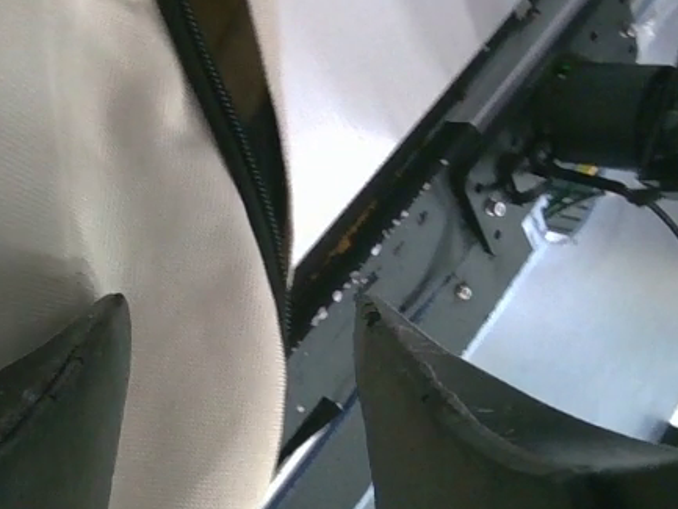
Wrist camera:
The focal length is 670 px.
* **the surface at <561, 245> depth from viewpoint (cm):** 50
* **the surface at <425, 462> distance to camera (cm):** 9
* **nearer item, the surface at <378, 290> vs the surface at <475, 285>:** surface at <378, 290>
